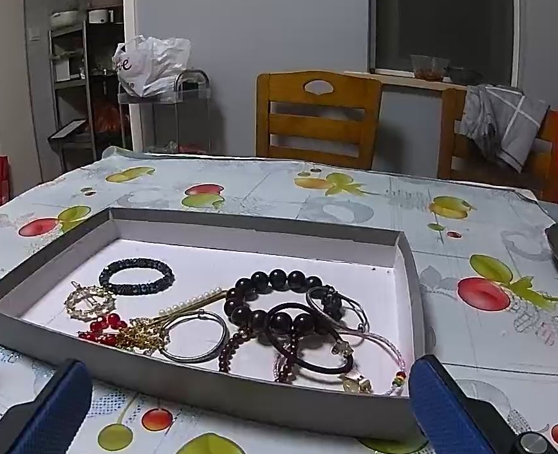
- At what distance from the camera does the spot at pixel <374, 9> appear, in metres? Just the number.
= 1.18
- How far into the scene is the spot at pixel <123, 140>, counting from the camera, in metres? Just the number.
= 2.46
- I want to know how far the spot at pixel <276, 122> is from the camera. Report lengths in metres. Just the number.
= 1.29
- Work out how much farther the spot at pixel <99, 4> lies from the camera than the spot at pixel <468, 282> does. Report lengths in metres. Just the number.
= 1.84
